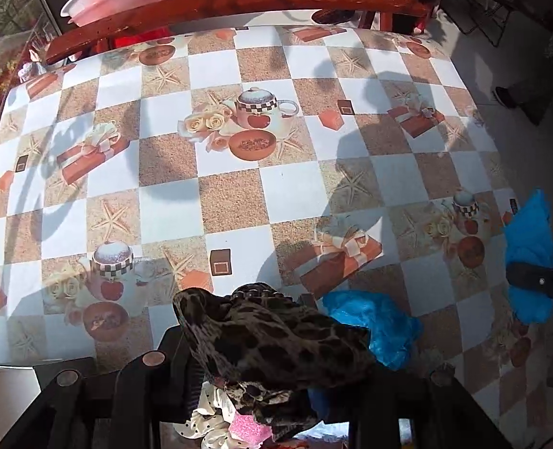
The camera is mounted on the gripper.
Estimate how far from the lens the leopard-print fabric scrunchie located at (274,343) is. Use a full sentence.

The distance between the lens and the leopard-print fabric scrunchie located at (274,343) is 64 millimetres.

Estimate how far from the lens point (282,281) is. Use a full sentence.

The distance between the lens and point (282,281) is 278 millimetres.

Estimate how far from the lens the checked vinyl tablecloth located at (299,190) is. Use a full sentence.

The distance between the lens and the checked vinyl tablecloth located at (299,190) is 308 millimetres.

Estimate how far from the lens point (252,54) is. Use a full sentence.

The distance between the lens and point (252,54) is 354 millimetres.

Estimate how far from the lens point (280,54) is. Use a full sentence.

The distance between the lens and point (280,54) is 358 millimetres.

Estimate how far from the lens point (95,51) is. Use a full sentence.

The distance between the lens and point (95,51) is 513 millimetres.

